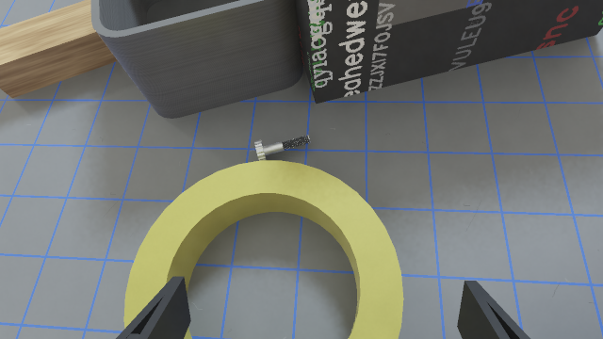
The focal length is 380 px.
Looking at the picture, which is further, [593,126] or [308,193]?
[593,126]

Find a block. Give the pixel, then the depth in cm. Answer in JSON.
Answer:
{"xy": [50, 49], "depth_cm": 21.5}

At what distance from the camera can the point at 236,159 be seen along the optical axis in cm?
20.0

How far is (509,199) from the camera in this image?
178mm

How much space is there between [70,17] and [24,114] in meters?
0.063

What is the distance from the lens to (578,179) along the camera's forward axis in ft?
0.590

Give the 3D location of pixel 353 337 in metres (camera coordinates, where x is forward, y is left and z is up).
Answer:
(0.136, -0.019, -0.060)

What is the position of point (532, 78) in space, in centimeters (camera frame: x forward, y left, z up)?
(20.6, -12.5, 4.9)

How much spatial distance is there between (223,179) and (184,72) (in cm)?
5.9

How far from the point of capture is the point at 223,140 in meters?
0.206

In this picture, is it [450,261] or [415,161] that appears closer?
[450,261]

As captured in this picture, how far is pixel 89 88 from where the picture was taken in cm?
23.0

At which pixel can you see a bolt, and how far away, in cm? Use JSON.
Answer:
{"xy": [278, 146], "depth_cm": 19.2}

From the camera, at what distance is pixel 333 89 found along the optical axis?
203 millimetres

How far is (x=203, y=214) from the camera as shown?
16.2 cm

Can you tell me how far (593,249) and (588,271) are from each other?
0.035 ft

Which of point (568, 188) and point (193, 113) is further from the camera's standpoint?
point (193, 113)

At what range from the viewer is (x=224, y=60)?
7.34 inches

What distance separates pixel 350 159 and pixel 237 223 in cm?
6.5
